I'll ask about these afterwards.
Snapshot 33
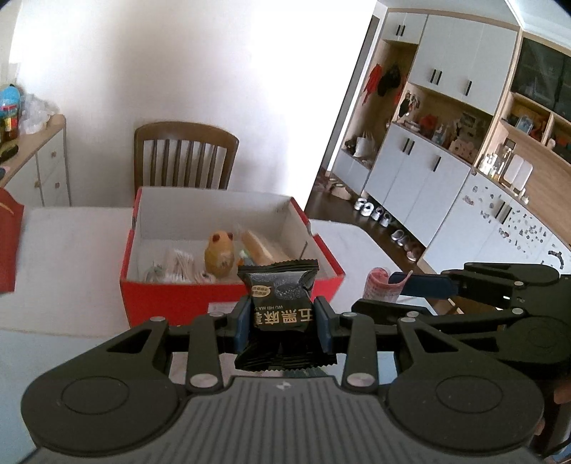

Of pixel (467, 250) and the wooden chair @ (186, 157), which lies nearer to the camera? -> the wooden chair @ (186, 157)
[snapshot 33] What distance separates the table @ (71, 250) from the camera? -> roughly 0.358 m
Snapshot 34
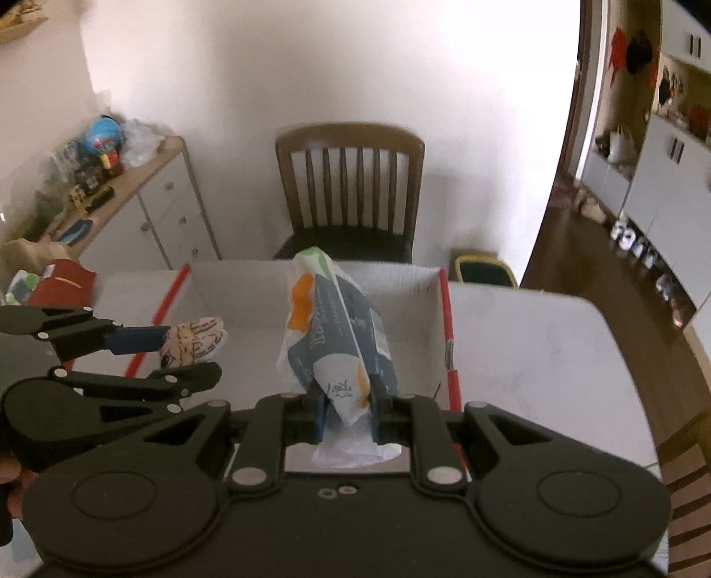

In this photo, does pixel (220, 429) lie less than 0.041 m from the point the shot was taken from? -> no
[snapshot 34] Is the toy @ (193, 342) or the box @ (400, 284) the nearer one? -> the toy
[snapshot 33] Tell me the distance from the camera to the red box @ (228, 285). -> roughly 0.278 m
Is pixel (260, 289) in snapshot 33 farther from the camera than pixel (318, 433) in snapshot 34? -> yes
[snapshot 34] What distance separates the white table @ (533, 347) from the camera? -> roughly 0.358 m
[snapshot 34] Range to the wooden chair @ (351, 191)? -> roughly 1.039 m
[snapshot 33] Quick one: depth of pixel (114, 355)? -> roughly 0.064 m
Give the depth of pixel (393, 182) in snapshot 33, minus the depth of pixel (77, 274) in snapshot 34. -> 1.903 m
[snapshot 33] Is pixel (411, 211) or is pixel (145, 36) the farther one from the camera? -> pixel (411, 211)
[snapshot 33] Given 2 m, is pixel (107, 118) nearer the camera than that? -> yes
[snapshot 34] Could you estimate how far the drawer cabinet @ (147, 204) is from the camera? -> roughly 0.782 m
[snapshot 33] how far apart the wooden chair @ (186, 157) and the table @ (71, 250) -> roughly 0.823 m
